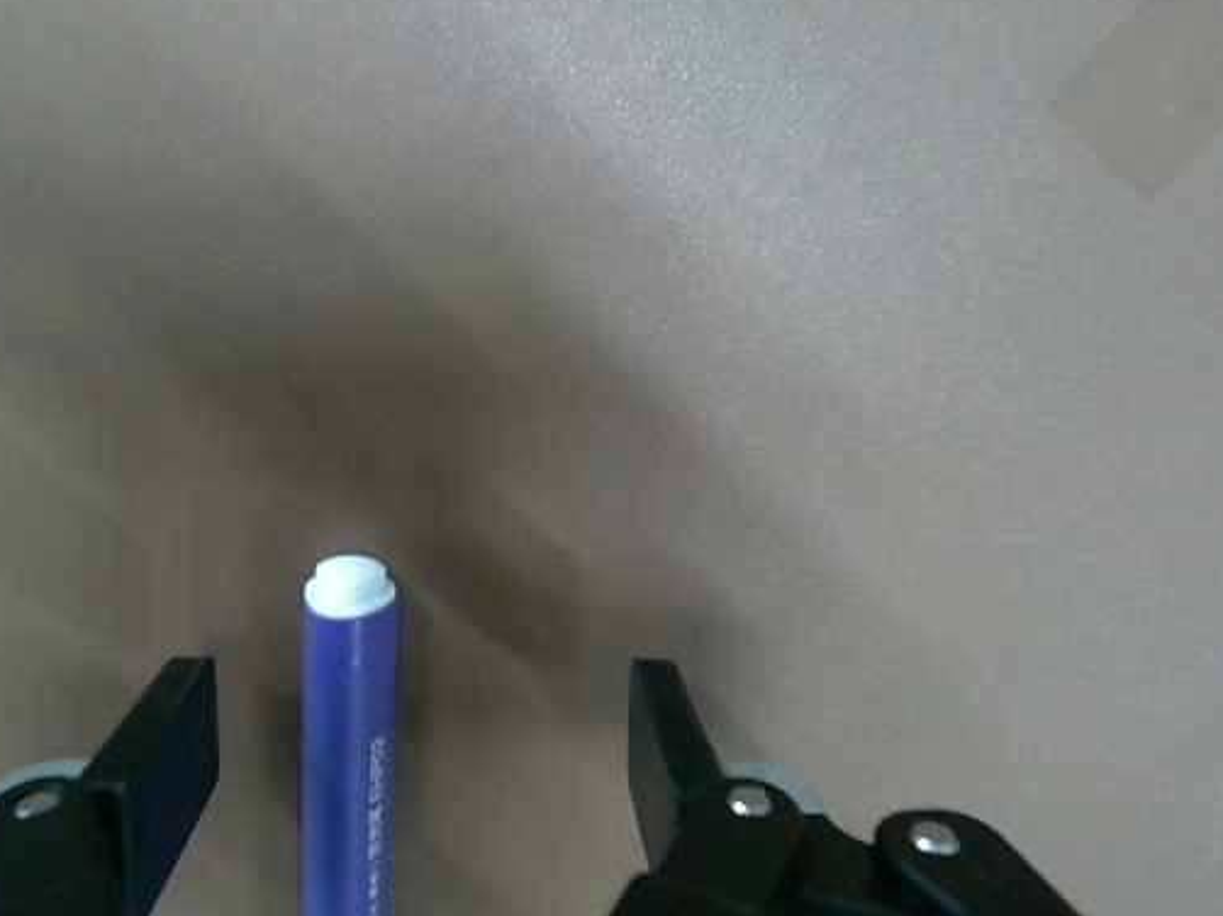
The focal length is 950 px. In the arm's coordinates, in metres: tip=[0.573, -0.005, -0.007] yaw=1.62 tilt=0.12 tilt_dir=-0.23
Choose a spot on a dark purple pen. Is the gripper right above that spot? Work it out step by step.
Dark purple pen: at (352, 749)
Where the gripper would land: (420, 701)
Offset right in the image: about -0.010 m
Offset up in the image: about 0.001 m
Image right, in the arm's axes = (cos(yaw), sin(yaw)) = (cos(1.62), sin(1.62)) = (-0.049, 0.999)
Image up, in the arm's axes = (-sin(yaw), cos(yaw)) = (-0.999, -0.049)
Move = offset right * image right + offset up * image up = -0.010 * (-0.049, 0.999) + 0.001 * (-0.999, -0.049) = (-0.001, -0.010) m
Target = tip + move = (0.573, -0.005) + (-0.001, -0.010) = (0.572, -0.015) m
Distance to move = sqrt((-0.001)^2 + (-0.010)^2) = 0.010 m
Lined up (within 0.02 m)? 0.010 < 0.02, so yes
